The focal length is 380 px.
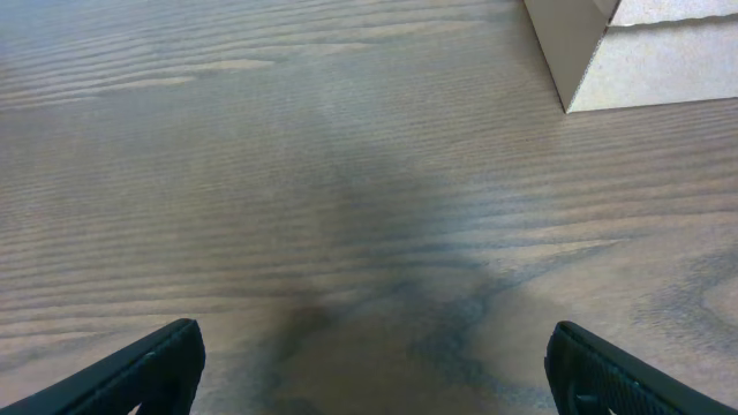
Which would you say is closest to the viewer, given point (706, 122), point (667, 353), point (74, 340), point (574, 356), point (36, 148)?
point (574, 356)

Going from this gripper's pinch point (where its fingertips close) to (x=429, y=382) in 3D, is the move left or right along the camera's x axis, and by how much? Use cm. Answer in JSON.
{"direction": "right", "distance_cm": 2.6}

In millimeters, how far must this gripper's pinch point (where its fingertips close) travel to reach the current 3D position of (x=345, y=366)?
85

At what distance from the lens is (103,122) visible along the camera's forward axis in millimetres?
266

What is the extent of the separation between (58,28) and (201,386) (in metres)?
0.35

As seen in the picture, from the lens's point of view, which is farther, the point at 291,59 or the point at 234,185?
the point at 291,59

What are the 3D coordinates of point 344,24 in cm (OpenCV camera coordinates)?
(-2.1, -14.2, 28.9)

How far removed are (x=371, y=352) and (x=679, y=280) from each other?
0.15 meters

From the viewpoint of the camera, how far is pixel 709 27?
0.17m

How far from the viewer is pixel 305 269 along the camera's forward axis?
7.70 inches

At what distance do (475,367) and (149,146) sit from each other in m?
0.24

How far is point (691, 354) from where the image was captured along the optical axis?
0.16 metres

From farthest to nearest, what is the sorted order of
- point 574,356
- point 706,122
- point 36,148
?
point 36,148
point 706,122
point 574,356

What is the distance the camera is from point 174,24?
314 mm

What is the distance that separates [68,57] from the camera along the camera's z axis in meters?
0.31

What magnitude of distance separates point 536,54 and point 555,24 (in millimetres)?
26

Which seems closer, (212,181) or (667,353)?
(667,353)

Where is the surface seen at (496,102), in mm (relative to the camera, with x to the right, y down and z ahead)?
(79, -67, 236)

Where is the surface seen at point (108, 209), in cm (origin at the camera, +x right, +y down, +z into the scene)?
(-16.2, 0.1, 22.9)

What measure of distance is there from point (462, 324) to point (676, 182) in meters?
0.14

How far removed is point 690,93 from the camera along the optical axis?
0.702ft

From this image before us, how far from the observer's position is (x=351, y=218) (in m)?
0.21

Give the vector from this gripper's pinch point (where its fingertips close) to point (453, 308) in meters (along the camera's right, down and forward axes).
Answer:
(0.040, 0.014, 0.082)

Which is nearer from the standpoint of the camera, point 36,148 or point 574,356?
point 574,356

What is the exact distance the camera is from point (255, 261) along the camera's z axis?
20.1 centimetres

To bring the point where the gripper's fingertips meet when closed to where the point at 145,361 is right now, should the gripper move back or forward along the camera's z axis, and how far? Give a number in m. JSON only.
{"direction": "back", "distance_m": 0.022}

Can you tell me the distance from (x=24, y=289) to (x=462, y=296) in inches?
9.44
